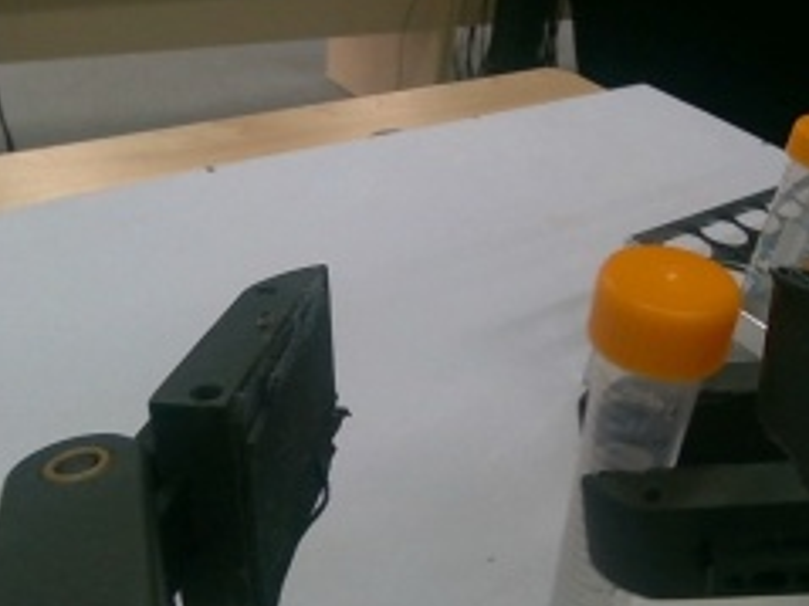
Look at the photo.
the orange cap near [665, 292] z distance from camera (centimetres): 10.7
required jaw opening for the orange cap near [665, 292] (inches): 0.8
